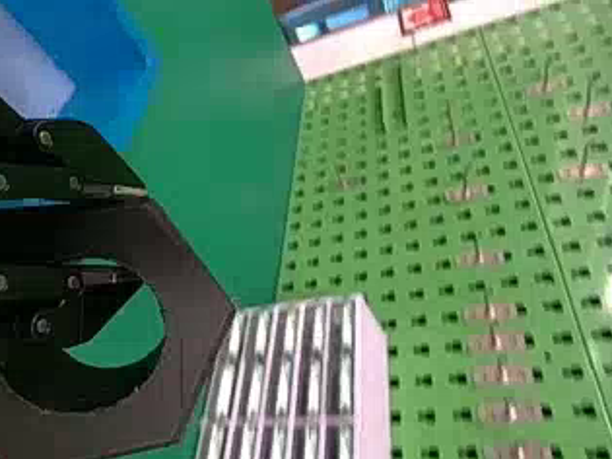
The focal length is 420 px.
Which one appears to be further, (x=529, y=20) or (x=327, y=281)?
(x=529, y=20)

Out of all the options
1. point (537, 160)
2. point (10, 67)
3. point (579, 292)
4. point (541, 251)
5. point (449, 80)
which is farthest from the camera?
point (449, 80)

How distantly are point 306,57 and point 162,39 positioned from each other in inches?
40.93

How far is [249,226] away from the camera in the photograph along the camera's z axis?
0.781 metres

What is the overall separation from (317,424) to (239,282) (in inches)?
11.50

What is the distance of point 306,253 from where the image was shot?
86.7 cm

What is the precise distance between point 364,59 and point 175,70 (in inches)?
36.59

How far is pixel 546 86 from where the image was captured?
87.7 cm

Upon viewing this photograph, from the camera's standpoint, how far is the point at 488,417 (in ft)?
1.844

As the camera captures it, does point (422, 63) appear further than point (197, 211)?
Yes

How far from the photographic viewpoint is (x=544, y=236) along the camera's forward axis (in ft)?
2.247

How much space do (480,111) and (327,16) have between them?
9.281ft

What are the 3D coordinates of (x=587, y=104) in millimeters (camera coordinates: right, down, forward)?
(548, -244, 801)

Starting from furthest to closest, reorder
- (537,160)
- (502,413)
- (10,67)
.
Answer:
(537,160), (502,413), (10,67)

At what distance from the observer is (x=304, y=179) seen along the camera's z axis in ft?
3.351

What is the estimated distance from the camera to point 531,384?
56.6 cm

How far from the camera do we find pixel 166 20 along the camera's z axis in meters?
0.654

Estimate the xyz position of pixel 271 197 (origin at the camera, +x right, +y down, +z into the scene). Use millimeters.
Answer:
(-74, -68, 896)

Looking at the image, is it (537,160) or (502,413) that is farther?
(537,160)

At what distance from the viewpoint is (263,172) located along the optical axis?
2.873 feet

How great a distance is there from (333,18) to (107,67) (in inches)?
130.99

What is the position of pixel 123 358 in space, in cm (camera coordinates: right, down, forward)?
(-20.2, 14.3, 46.3)

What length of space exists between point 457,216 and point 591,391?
35.0 centimetres
